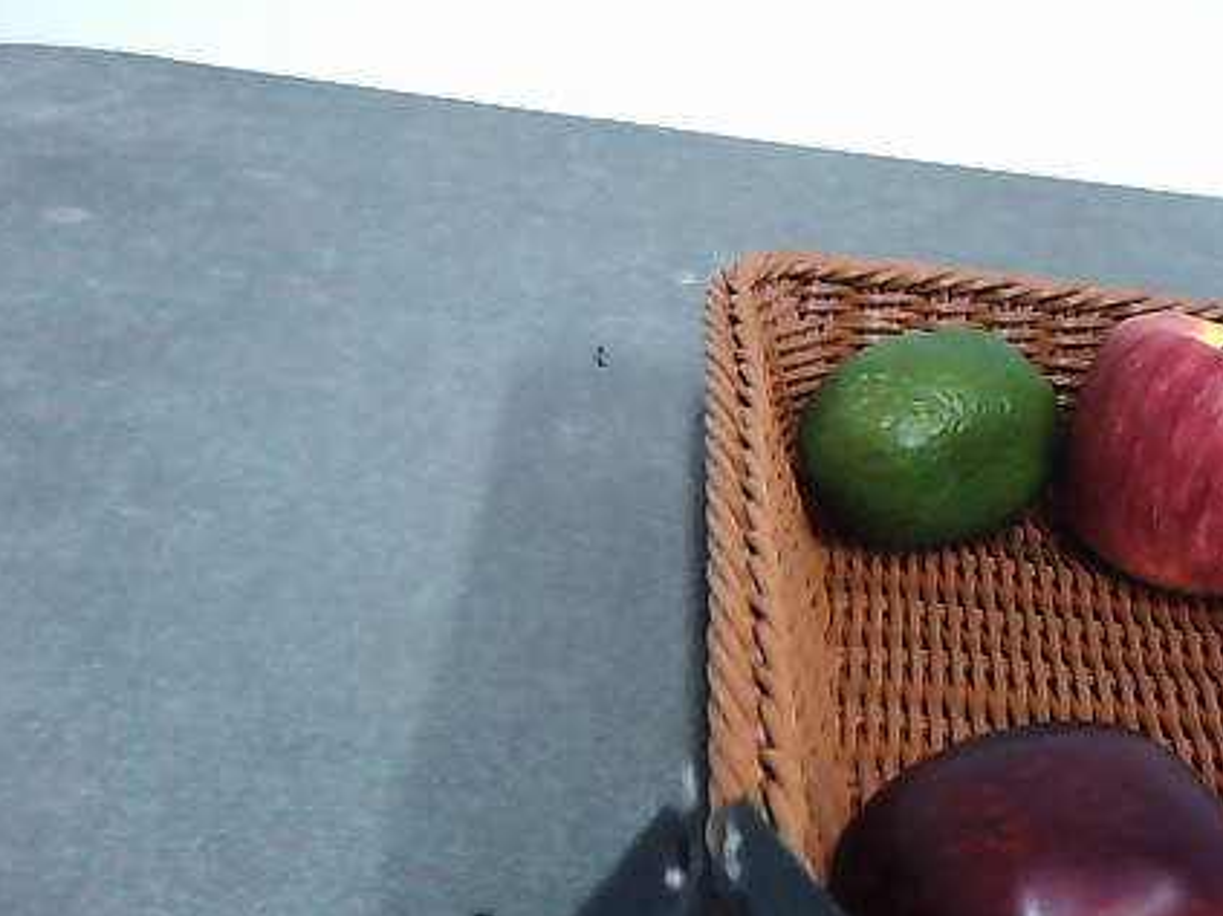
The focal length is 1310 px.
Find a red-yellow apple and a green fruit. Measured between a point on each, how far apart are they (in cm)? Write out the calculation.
Red-yellow apple: pixel (1212, 434), depth ≈ 32.8 cm
Green fruit: pixel (929, 429), depth ≈ 33.6 cm
Difference in the image plane ≈ 6.9 cm
Depth difference = 33.6 - 32.8 = 0.8 cm
Distance = sqrt(difference in the image plane^2 + depth difference^2) = sqrt(6.9^2 + 0.8^2) = 6.9 cm
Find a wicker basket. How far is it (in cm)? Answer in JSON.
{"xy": [851, 657], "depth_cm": 32.5}
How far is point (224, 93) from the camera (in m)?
0.673
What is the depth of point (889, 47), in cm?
69.2
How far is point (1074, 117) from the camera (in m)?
0.712
